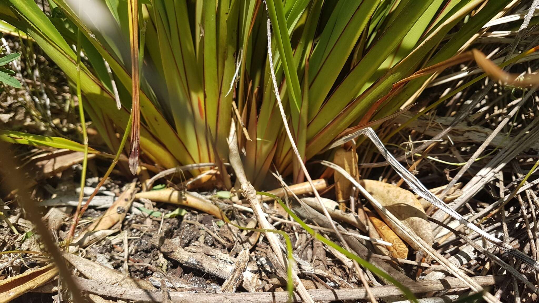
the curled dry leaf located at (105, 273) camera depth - 12.7 inches
